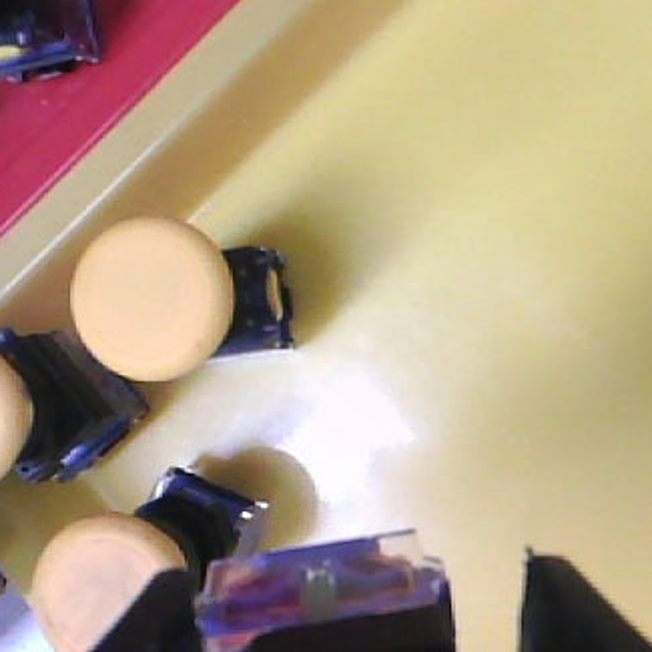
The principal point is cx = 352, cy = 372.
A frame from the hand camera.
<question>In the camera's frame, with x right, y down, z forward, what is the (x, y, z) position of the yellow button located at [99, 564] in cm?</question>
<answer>(-5.9, 4.5, 23.0)</answer>
